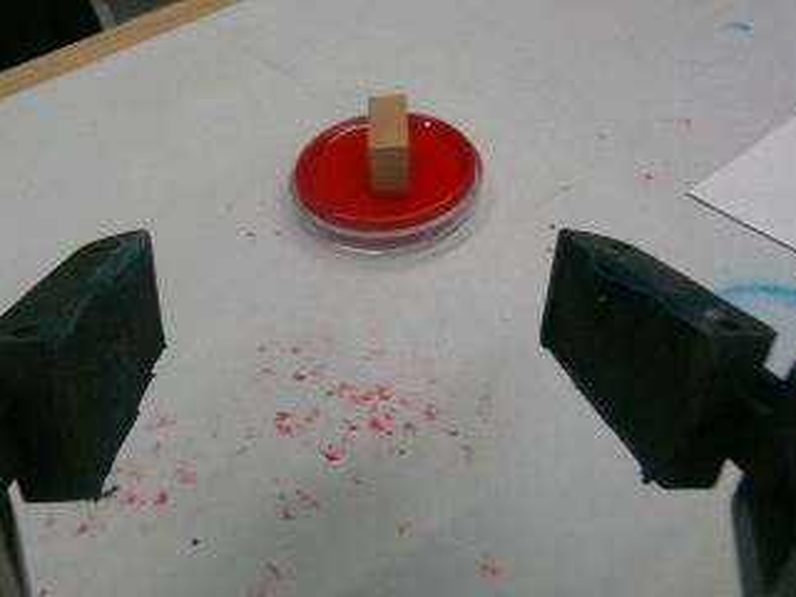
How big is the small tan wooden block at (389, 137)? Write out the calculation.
Actual size ≈ 4.0 cm
Opposite edges: (389, 95), (389, 192)
Size in pixels = 192 - 95 = 97 px
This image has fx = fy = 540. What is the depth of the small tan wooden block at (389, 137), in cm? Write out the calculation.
Depth = focal length · actual size / size in pixels = 540 · 4.0 / 97 = 22.3 cm
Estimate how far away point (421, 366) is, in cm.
18.1
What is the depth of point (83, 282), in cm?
8.3
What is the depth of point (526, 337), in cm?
18.3
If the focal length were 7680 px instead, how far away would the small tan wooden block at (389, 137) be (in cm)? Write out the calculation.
Depth = focal length · actual size / size in pixels = 7680 · 4.0 / 97 = 316.7 cm
